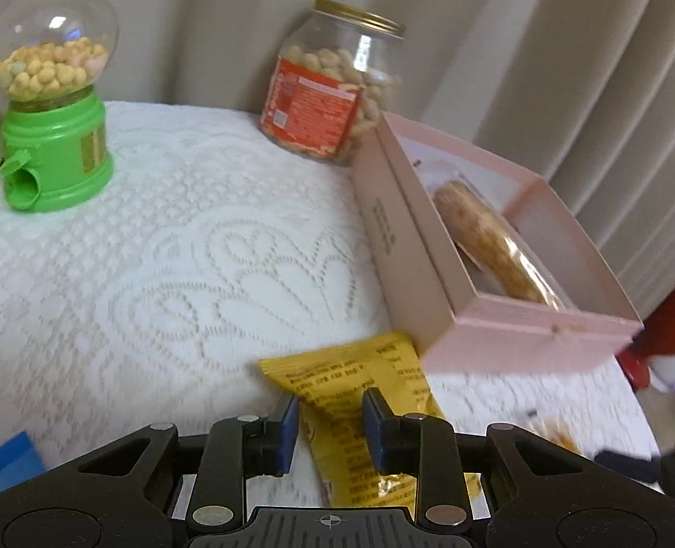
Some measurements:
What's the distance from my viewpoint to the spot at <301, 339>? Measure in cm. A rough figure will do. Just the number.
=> 20
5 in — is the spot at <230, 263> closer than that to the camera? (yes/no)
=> No
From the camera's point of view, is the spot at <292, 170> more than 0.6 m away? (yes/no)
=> No
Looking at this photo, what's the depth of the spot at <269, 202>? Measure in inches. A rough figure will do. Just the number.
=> 11
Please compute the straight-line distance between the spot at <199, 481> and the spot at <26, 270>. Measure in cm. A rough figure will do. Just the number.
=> 18
